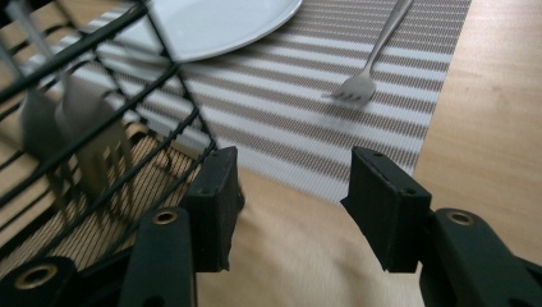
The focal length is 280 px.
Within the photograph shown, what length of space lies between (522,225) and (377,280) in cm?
7.1

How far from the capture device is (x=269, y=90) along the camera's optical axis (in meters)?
0.22

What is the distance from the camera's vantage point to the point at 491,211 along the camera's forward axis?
0.13 meters

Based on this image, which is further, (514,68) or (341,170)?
(514,68)

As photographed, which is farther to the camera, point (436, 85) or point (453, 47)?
point (453, 47)

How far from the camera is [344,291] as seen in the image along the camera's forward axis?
0.12 metres

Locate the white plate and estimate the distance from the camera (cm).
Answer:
(219,21), 30.7 cm

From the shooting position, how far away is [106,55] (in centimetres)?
30.9

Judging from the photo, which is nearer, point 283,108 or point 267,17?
point 283,108

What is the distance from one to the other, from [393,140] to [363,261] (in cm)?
7.7

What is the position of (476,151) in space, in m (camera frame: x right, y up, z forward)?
(0.114, 0.001, 0.152)

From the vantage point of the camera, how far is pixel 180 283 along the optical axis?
0.164ft

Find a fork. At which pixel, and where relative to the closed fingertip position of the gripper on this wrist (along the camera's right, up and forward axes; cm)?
(359, 86), offset (5.6, 5.7, 8.9)

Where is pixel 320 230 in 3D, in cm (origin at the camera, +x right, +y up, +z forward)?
(2.5, -3.9, 14.0)

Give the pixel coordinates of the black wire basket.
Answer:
[96, 128]

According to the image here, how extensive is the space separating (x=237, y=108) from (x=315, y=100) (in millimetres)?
59

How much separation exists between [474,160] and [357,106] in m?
0.07

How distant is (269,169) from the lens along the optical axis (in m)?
0.17

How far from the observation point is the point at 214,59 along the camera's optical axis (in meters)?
0.26

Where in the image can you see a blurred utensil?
(78, 122)

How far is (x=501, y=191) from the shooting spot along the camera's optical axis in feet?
0.45

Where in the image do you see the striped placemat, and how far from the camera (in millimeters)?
(307, 108), 198 millimeters
